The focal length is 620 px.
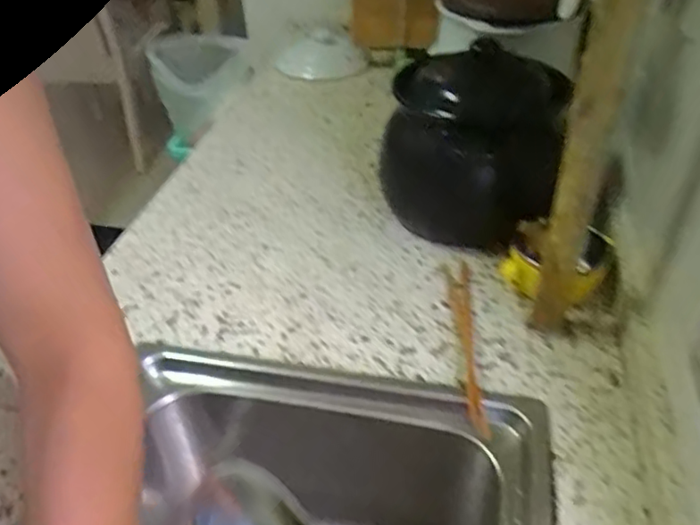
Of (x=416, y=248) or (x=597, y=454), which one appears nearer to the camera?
(x=597, y=454)

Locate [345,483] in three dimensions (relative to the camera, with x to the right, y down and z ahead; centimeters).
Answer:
(-0.5, 24.6, 68.8)

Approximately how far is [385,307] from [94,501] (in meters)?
0.377

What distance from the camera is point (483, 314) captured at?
0.645m

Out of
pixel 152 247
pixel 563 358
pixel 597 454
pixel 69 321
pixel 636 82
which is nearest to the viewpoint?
pixel 69 321

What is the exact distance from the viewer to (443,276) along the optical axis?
69.0cm

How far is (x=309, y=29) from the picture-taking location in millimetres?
1245

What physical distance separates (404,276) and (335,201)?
179mm

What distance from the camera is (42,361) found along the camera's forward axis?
1.088 feet

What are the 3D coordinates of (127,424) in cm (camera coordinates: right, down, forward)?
(-13.3, 9.7, 36.9)

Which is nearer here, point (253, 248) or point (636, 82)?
point (636, 82)

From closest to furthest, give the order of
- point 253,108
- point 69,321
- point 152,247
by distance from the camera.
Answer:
point 69,321
point 152,247
point 253,108

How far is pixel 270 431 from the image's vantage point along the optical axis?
2.365ft

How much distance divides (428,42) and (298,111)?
0.247m

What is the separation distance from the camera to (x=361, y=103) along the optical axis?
3.435 ft

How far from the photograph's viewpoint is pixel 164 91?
1.065m

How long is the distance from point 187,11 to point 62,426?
7.800ft

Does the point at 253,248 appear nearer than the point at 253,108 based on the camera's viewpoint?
Yes

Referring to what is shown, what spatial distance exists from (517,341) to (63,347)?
0.423 meters

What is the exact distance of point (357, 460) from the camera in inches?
27.10

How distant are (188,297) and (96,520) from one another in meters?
0.365

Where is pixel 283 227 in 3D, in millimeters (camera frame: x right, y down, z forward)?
(-83, -44, 773)

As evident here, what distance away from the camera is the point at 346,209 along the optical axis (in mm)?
803
